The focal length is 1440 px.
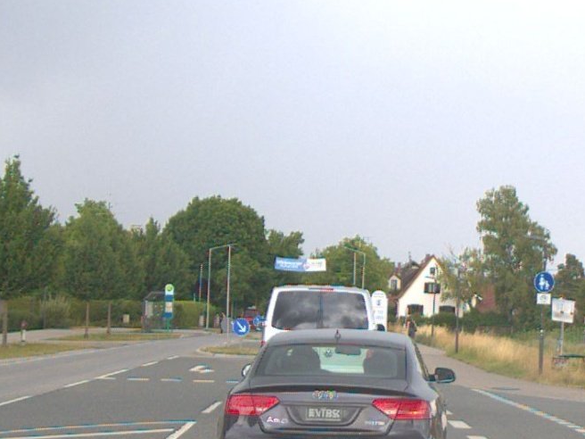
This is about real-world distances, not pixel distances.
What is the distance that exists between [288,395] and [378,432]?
72 centimetres

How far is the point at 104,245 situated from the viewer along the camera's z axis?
7872cm

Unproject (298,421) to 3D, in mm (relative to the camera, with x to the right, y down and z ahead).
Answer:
(41, 1407, 10474)

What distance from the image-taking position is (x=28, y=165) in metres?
59.6

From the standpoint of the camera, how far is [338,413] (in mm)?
10422

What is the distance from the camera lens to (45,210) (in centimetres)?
5988

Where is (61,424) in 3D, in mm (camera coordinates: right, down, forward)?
(-3117, 2650, 19543)

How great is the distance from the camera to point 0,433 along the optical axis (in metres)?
18.1

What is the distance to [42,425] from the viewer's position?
63.8ft

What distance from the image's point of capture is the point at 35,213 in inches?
2352

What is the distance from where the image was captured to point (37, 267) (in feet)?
192

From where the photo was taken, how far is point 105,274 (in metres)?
78.0

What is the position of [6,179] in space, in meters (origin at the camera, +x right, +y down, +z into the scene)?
(-11.70, -1.53, 59.90)
